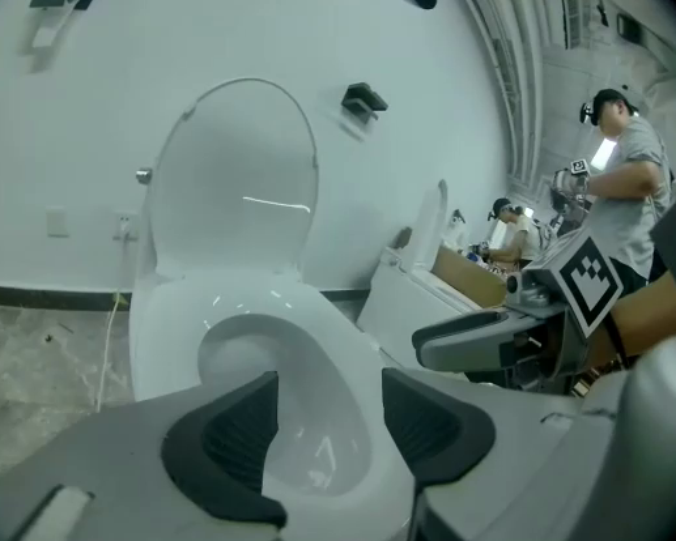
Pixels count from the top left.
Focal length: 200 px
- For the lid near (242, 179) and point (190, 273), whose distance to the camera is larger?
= lid near (242, 179)
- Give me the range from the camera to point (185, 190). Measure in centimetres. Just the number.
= 27.1
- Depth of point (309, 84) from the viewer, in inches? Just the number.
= 21.3
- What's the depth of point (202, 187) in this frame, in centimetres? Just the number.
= 29.0
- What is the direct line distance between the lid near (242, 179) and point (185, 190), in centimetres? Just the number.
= 11.0
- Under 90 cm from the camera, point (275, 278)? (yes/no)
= yes
